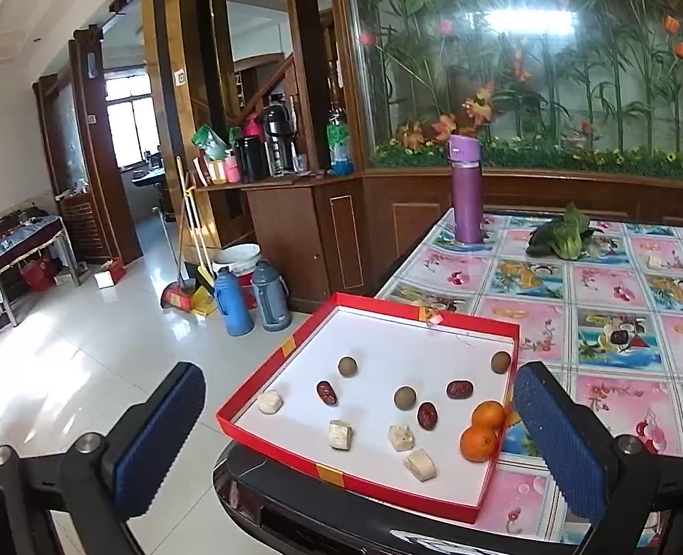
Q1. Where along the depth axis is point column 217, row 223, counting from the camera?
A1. Point column 217, row 223 sits about 219.8 cm away.

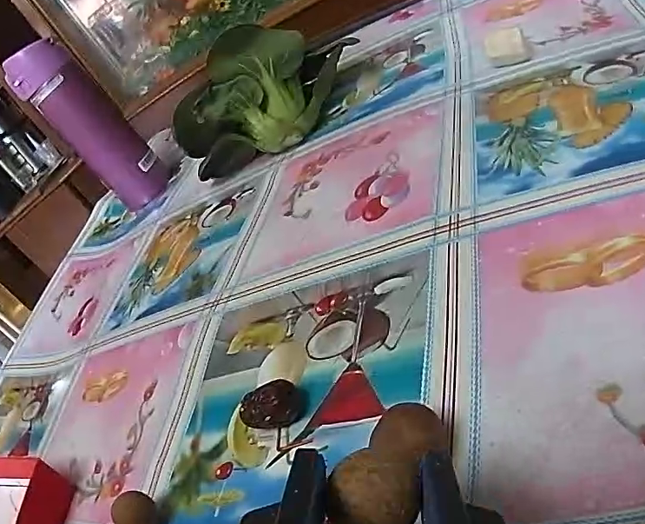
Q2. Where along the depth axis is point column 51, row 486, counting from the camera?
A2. Point column 51, row 486 sits about 25.1 cm away.

